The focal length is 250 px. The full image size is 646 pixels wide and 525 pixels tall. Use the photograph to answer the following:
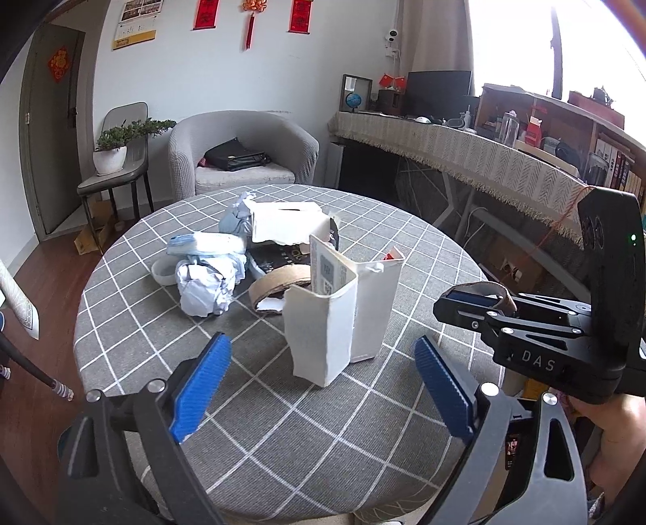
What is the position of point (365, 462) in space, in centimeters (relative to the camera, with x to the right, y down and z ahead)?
(2.5, 10.7, 10.4)

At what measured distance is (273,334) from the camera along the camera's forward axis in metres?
0.176

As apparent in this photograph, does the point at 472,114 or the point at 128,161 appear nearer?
the point at 472,114

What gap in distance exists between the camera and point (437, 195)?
137.9 centimetres

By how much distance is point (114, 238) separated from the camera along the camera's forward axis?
46.14 inches

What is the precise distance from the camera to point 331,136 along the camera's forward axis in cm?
162.1

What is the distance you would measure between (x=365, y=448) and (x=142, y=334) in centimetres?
17.6

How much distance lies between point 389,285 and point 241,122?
1.542m

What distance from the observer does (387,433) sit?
0.120m

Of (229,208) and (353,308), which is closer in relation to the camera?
(353,308)

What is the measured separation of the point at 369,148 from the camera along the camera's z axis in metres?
1.485

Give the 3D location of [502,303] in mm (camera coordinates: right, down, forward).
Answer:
(126, 24, 138)

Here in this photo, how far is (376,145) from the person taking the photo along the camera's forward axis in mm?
1190

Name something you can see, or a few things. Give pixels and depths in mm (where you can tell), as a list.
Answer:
- long cloth-covered desk [464,149]: 712 mm
- monitor [438,91]: 1122 mm
- potted plant [117,145]
- grey tub armchair [243,154]: 1185 mm

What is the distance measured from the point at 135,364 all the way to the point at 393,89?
1.945m

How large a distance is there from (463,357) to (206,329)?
204 millimetres

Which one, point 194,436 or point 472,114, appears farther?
point 472,114

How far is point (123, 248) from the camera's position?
0.236 meters
